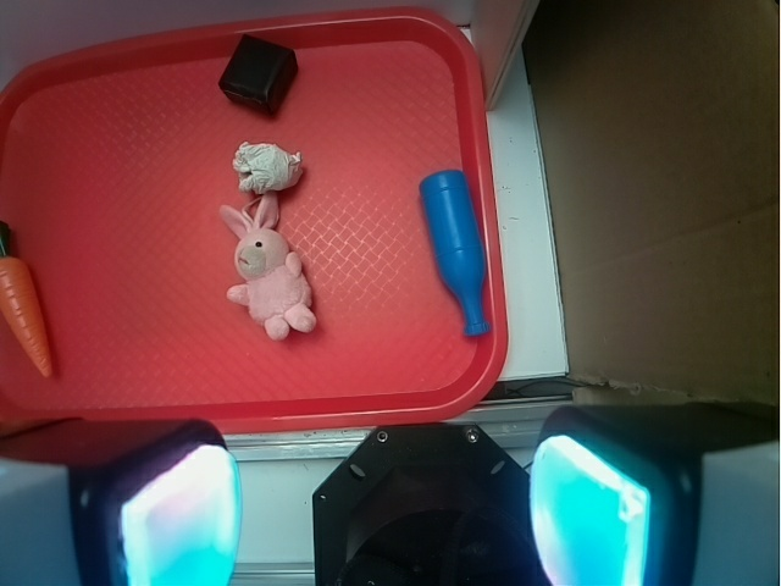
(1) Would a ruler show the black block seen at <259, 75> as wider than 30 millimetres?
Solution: Yes.
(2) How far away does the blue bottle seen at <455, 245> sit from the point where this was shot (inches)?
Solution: 10.1
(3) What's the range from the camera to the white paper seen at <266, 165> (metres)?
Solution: 0.260
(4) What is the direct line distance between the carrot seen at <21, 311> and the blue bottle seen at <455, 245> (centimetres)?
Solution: 30.7
